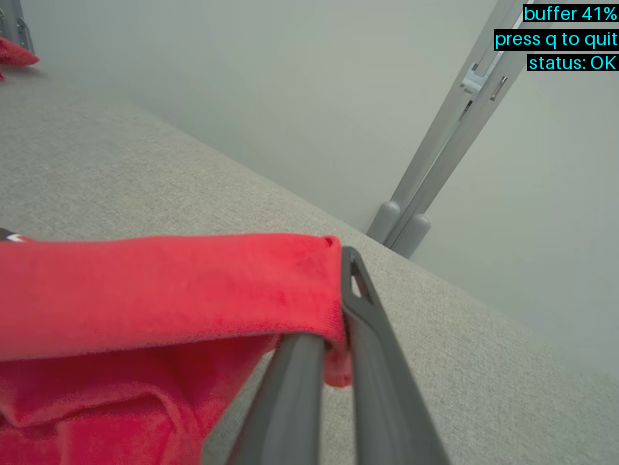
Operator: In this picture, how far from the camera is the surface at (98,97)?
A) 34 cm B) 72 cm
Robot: A
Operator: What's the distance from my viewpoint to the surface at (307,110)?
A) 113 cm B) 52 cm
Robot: B
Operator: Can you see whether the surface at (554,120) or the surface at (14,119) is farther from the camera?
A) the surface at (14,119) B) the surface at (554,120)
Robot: B
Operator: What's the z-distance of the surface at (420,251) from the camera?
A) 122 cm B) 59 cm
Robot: B
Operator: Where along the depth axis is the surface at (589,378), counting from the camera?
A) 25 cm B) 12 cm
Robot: A
